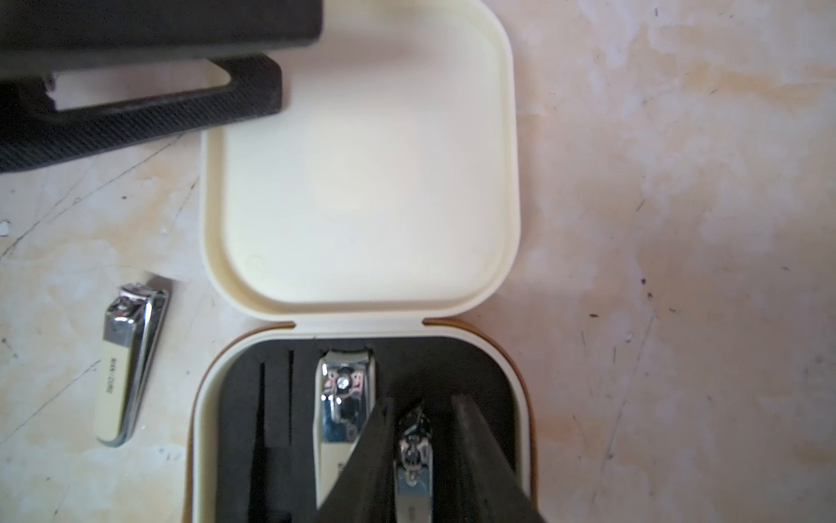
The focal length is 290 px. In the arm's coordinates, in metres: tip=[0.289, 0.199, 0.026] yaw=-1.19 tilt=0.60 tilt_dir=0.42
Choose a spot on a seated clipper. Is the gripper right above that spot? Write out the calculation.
Seated clipper: pixel (345, 397)
Where the gripper would land: (420, 422)
Gap right in the picture ~ -0.025 m
Gap up in the picture ~ 0.007 m
Picture right, in the arm's axes = (cos(yaw), sin(yaw)) = (cos(-1.19), sin(-1.19)) = (0.372, -0.928)
Picture up, in the arm's axes = (-sin(yaw), cos(yaw)) = (0.928, 0.372)
Move = gap right * picture right + gap up * picture up = -0.025 * (0.372, -0.928) + 0.007 * (0.928, 0.372) = (-0.003, 0.026) m
Goal = tip + move = (0.289, 0.199) + (-0.003, 0.026) = (0.286, 0.225) m
Length of the move = sqrt((-0.003)**2 + 0.026**2) = 0.026 m
Lined up (within 0.02 m)? 0.026 >= 0.02, so no
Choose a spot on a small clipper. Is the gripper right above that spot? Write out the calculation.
Small clipper: pixel (414, 452)
Where the gripper would land: (420, 422)
Gap right in the picture ~ -0.001 m
Gap up in the picture ~ -0.009 m
Picture right, in the arm's axes = (cos(yaw), sin(yaw)) = (cos(-1.19), sin(-1.19)) = (0.372, -0.928)
Picture up, in the arm's axes = (-sin(yaw), cos(yaw)) = (0.928, 0.372)
Move = gap right * picture right + gap up * picture up = -0.001 * (0.372, -0.928) + (-0.009) * (0.928, 0.372) = (-0.009, -0.002) m
Goal = tip + move = (0.289, 0.199) + (-0.009, -0.002) = (0.280, 0.197) m
Length of the move = sqrt((-0.009)**2 + (-0.002)**2) = 0.009 m
Lined up (within 0.02 m)? 0.009 < 0.02, so yes
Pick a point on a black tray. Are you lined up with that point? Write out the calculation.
Black tray: pixel (240, 408)
Where the gripper would land: (420, 422)
Gap right in the picture ~ -0.064 m
Gap up in the picture ~ 0.001 m
Picture right, in the arm's axes = (cos(yaw), sin(yaw)) = (cos(-1.19), sin(-1.19)) = (0.372, -0.928)
Picture up, in the arm's axes = (-sin(yaw), cos(yaw)) = (0.928, 0.372)
Move = gap right * picture right + gap up * picture up = -0.064 * (0.372, -0.928) + 0.001 * (0.928, 0.372) = (-0.023, 0.060) m
Goal = tip + move = (0.289, 0.199) + (-0.023, 0.060) = (0.266, 0.259) m
Length of the move = sqrt((-0.023)**2 + 0.060**2) = 0.064 m
Lined up (within 0.02 m)? 0.064 >= 0.02, so no
